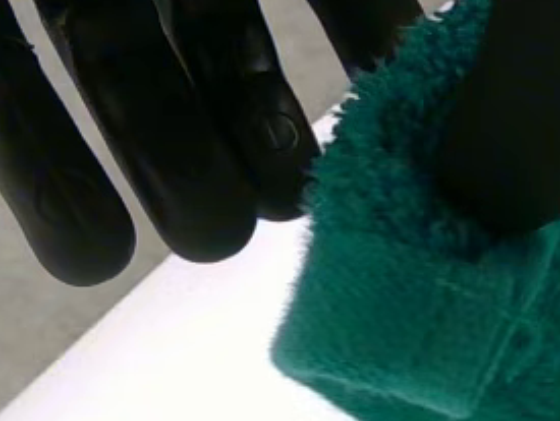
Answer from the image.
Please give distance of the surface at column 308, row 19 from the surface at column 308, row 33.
1.2 cm
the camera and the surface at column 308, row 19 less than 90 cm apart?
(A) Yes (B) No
A
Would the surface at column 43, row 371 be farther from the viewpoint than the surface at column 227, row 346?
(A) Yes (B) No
A
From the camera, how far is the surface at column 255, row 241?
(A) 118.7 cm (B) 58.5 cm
B
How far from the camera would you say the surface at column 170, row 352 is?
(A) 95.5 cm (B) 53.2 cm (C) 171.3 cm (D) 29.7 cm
B
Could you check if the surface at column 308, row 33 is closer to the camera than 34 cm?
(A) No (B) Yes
A
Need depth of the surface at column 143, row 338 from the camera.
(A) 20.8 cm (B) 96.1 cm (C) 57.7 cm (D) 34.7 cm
C
